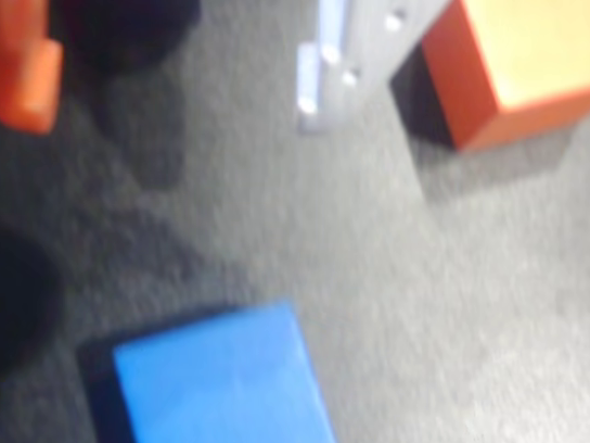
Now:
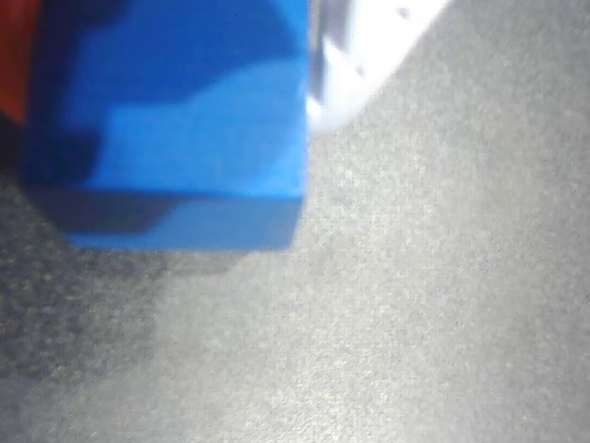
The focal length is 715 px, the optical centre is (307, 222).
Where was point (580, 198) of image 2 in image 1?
out of view
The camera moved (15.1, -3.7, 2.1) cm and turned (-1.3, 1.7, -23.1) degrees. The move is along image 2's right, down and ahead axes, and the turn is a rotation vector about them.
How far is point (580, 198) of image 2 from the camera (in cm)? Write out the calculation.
Same point in image 1: out of view, so can't triangulate
Depth by eye ≈ 18.0 cm
